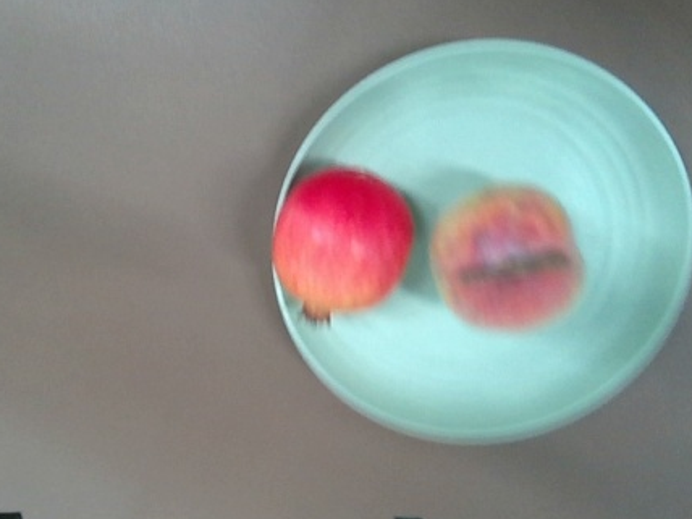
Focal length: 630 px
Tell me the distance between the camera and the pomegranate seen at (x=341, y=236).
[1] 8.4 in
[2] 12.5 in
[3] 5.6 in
2
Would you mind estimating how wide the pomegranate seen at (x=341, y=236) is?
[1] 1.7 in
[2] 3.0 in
2
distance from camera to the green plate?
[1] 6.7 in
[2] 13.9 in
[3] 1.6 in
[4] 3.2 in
2
